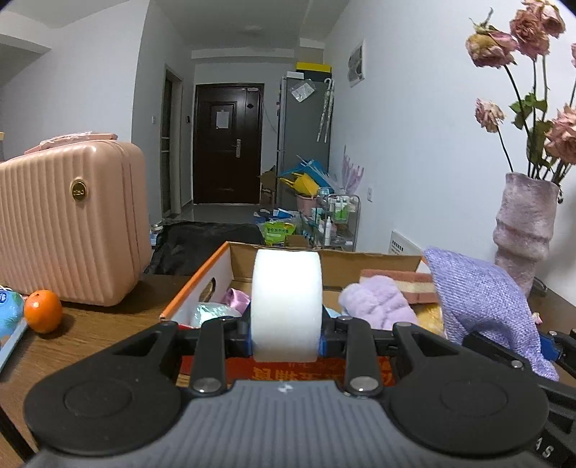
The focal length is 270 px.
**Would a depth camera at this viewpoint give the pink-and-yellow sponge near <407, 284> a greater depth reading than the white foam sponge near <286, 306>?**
yes

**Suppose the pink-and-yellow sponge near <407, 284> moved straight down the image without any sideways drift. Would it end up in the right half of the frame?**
yes

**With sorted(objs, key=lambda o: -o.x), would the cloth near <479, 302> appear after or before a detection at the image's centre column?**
before

